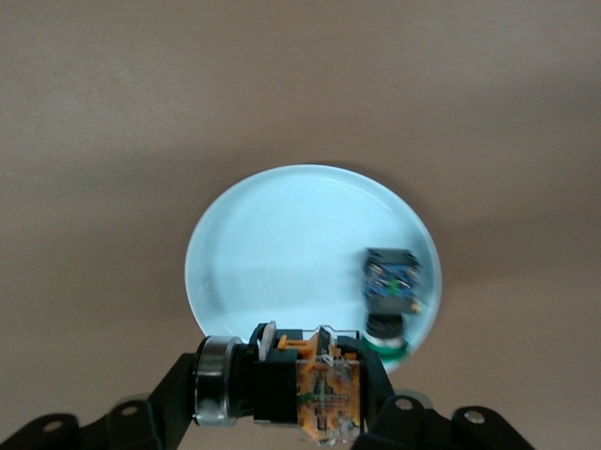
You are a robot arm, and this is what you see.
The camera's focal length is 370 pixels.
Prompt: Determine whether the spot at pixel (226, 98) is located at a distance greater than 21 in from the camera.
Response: No

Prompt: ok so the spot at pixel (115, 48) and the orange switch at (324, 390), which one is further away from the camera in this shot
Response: Farther: the spot at pixel (115, 48)

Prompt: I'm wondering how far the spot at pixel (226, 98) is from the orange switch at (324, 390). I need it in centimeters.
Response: Straight line: 19.2 cm.

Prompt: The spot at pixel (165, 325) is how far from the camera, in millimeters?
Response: It's about 307 mm away.

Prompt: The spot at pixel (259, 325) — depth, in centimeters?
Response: I'd estimate 16.3 cm.

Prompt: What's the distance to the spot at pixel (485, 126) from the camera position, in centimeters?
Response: The spot at pixel (485, 126) sits about 23.6 cm away.

